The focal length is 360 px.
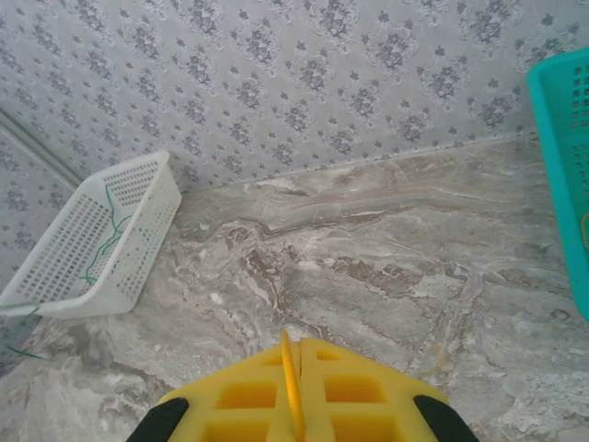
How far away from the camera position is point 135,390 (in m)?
0.506

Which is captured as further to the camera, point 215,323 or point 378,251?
point 215,323

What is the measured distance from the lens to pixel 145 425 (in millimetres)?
57

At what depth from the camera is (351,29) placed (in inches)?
18.32

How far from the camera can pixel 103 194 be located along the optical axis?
0.824m

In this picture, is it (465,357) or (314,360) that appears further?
(465,357)

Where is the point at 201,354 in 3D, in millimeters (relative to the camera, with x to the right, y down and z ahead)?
(-132, 185, 500)

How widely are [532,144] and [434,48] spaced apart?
0.188 meters

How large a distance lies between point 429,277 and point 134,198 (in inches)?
26.42

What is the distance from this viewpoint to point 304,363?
0.077m

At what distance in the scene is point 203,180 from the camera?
785 mm

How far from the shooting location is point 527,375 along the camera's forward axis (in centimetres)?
32.6

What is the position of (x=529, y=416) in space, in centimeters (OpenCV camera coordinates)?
(20.2, 16.8, 30.7)

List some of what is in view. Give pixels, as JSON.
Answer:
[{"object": "teal basket", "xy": [563, 166]}, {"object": "yellow cable", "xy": [289, 361]}]

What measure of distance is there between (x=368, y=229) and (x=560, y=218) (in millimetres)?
247

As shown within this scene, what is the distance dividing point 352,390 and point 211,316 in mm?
495

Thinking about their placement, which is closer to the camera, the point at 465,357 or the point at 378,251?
the point at 465,357

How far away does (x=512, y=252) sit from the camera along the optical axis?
404 millimetres
